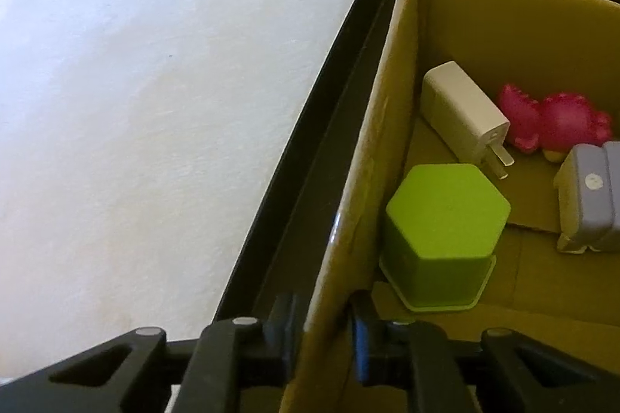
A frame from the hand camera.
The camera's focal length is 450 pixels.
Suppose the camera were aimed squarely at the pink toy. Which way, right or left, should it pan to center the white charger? left
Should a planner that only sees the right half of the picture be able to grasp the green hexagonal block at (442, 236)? yes
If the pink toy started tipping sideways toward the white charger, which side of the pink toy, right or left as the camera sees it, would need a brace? left
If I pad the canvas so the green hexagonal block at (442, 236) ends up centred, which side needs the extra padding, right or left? right
